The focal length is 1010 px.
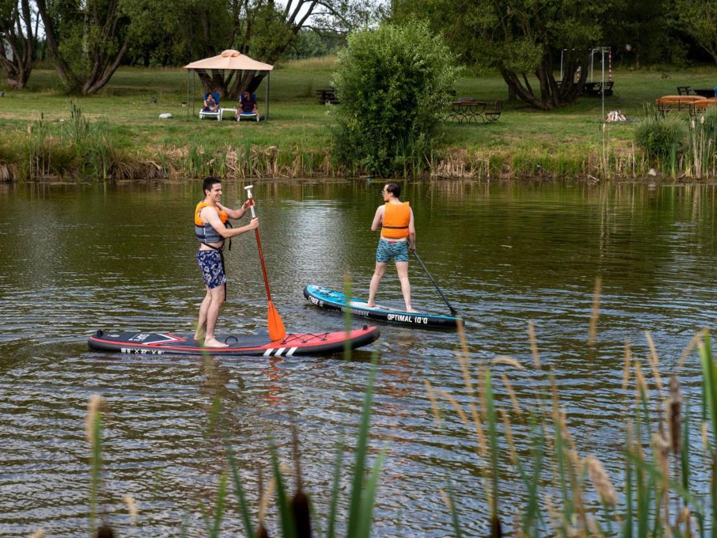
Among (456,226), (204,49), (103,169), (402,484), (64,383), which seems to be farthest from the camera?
(204,49)

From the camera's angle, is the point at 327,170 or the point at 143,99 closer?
the point at 327,170

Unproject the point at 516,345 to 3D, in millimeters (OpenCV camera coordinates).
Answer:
(1821, 881, 11669)

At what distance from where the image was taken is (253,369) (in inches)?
426

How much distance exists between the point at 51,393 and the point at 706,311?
843cm

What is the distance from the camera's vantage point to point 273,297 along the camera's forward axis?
48.3 ft

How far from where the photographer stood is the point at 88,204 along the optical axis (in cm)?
2640

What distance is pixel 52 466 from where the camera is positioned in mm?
7836

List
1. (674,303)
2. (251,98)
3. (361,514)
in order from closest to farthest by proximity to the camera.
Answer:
(361,514) → (674,303) → (251,98)

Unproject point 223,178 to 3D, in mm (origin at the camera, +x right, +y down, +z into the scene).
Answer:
(-4535, -3041, 33825)

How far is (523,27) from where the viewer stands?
4217 centimetres

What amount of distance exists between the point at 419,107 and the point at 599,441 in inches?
1042

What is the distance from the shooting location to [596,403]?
9.44 metres

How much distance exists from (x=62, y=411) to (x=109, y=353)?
2.11 m

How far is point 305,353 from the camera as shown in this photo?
11.3 meters

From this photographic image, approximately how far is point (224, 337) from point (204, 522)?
16.3ft

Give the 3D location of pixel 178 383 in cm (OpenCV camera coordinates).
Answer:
(-183, 117, 1027)

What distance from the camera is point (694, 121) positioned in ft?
106

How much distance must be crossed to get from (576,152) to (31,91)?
2692 cm

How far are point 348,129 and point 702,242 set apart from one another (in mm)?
16752

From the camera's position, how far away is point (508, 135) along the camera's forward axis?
35919 mm

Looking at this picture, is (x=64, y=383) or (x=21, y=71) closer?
(x=64, y=383)

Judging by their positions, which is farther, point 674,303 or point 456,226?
point 456,226
